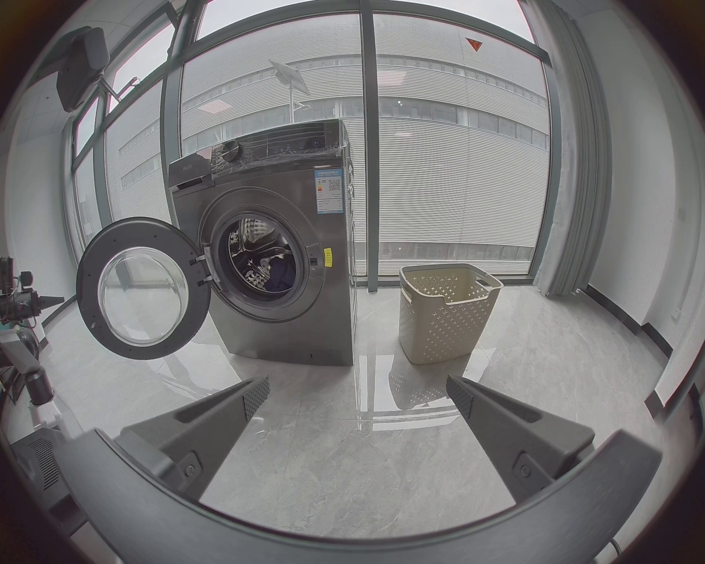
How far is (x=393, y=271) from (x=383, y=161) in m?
0.756

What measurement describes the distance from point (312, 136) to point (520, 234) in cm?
166.8

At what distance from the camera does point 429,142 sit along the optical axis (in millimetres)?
967

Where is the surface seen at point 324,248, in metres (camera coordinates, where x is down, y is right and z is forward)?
(-0.090, -0.081, 0.524)

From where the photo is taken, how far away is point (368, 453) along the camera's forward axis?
0.449m

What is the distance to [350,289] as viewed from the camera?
58.4cm

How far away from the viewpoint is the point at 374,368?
751mm

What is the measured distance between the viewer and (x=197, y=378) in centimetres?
65.3

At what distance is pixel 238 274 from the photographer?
0.638 m

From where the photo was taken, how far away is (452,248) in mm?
1303

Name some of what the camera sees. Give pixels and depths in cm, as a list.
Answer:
- machine (272,243): 57.2 cm

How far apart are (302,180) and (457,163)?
3.619 ft

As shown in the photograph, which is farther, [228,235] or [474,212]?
[474,212]

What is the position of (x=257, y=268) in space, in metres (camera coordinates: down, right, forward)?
(-0.045, -0.339, 0.632)

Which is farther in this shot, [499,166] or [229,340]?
[499,166]

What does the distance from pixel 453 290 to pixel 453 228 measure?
589mm

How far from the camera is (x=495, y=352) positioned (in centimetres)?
75.3
